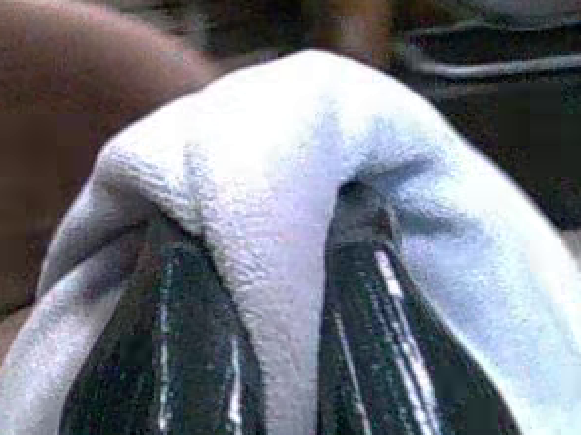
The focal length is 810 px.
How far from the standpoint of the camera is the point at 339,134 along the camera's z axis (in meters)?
0.091

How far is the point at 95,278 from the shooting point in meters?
0.098

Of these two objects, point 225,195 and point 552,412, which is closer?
point 225,195

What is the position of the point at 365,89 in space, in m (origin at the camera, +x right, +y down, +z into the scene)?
(0.009, -0.016, 0.102)

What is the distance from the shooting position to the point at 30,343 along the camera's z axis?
0.103 meters

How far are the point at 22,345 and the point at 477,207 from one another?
0.206 ft

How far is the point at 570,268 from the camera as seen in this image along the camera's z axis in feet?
0.400

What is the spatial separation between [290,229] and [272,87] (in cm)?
2.5

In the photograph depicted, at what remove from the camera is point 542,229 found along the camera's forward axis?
12.0 centimetres

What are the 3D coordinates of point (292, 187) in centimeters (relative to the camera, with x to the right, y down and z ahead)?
(0.0, -0.3, 7.9)

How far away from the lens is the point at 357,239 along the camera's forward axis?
0.078m

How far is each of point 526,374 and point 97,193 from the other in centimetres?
5.6

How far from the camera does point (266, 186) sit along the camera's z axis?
0.076m

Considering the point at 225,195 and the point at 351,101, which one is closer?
the point at 225,195

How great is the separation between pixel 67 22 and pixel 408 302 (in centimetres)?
74.4

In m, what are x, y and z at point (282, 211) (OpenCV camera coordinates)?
(-0.001, -0.001, 0.075)

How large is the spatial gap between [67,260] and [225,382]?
0.173 ft

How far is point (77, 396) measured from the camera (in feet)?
0.213

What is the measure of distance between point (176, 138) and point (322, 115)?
0.062 ft

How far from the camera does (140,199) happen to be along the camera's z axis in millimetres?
84
